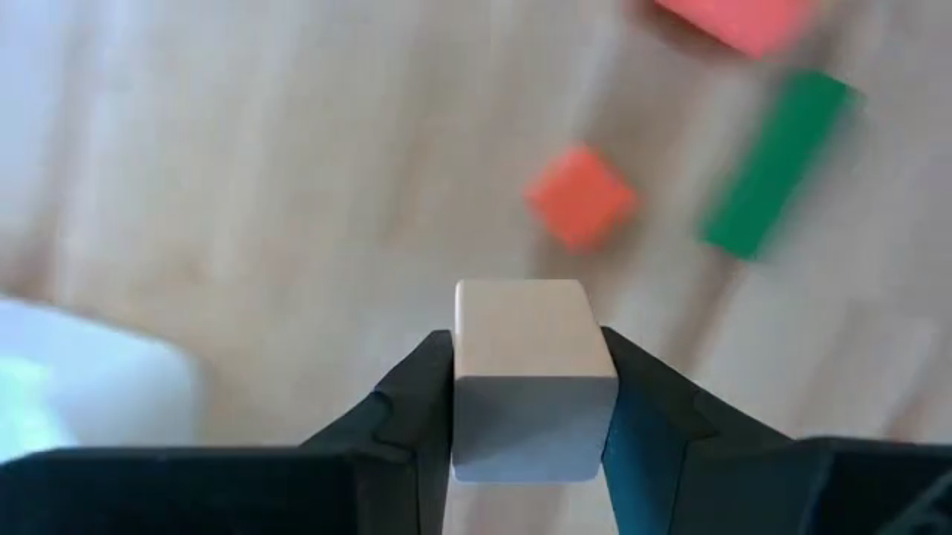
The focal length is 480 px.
Q1. On a mirror-reversed display of this view, which side of the green bar @ (777, 161) would the pale wood cube @ (534, 378) show up on, right or left?
A1. Right.

Q2. In a depth visualization where nearer surfaces are drawn brighter, which would appear darker, the pale wood cube @ (534, 378) or the green bar @ (777, 161)?
A2. The green bar.

Q3. If the gripper were directly over the red cube @ (580, 195) but should be over the green bar @ (777, 161), which way should it shift to correct the error, right or left?
A3. Right.

